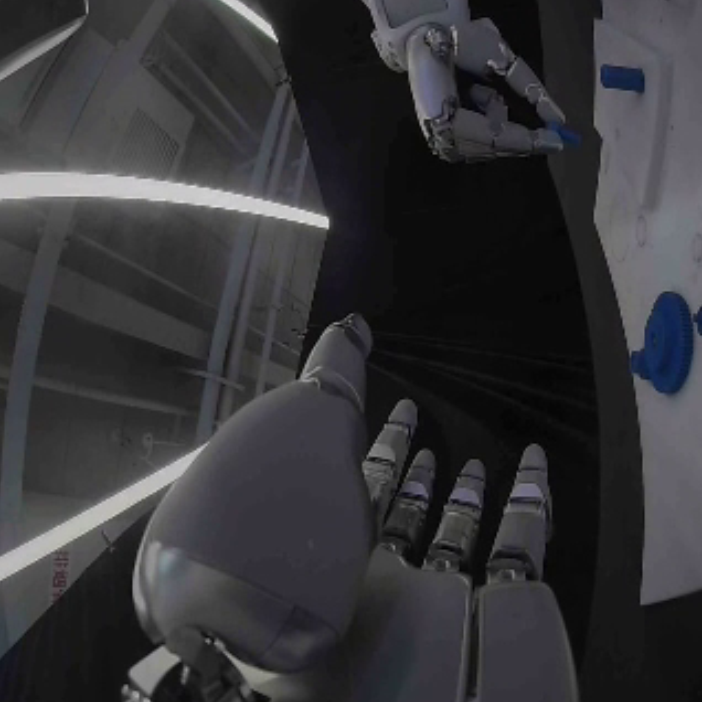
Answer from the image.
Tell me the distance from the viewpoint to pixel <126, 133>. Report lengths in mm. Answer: 1858 millimetres.
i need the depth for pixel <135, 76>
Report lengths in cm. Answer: Around 181 centimetres.
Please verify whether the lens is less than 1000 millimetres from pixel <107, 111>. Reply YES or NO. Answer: NO
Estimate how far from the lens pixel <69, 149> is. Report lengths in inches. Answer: It's 58 inches away.
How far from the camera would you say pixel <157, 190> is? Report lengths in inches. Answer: I'd estimate 52 inches.
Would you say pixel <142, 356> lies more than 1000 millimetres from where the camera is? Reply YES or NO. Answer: YES
